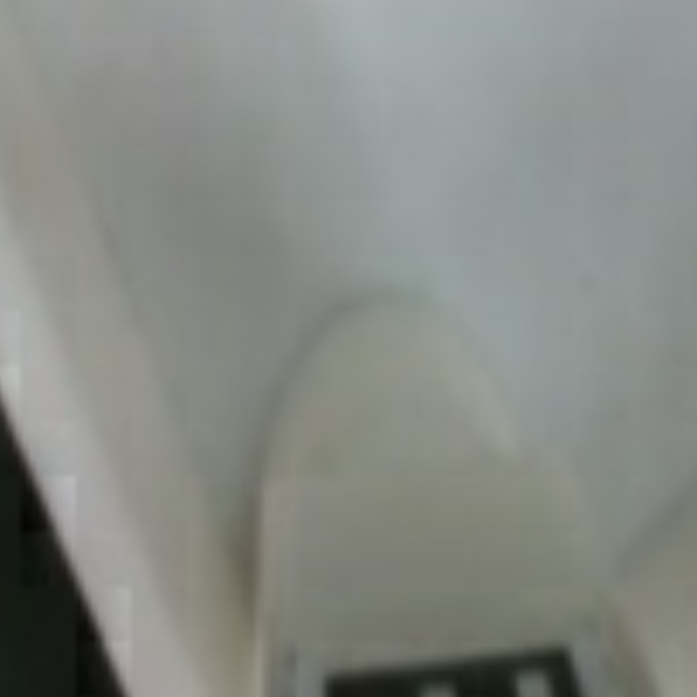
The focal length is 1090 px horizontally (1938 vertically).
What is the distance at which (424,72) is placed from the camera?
0.130 metres

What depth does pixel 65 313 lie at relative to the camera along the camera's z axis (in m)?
0.112

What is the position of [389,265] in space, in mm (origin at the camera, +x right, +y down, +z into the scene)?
(5, -6, 134)

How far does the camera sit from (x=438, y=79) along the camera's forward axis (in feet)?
0.427

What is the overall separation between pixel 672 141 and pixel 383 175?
0.036 metres

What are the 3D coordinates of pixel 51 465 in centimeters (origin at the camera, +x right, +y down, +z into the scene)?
(-2.9, 0.6, 10.8)

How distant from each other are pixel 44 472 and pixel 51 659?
38 millimetres

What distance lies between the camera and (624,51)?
131 mm

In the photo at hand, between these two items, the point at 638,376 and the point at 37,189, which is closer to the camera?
the point at 37,189

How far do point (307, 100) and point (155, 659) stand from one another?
41 millimetres

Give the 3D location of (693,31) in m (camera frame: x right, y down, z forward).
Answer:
(0.042, -0.022, 0.131)

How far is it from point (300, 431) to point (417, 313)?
0.017m

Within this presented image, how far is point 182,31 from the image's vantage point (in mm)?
128

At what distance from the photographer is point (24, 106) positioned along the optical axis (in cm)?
12.1

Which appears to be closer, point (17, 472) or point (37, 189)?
point (37, 189)

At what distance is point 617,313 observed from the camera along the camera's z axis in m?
0.136

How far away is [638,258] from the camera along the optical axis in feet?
0.444

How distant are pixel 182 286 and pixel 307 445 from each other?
19mm

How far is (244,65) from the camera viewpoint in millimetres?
129
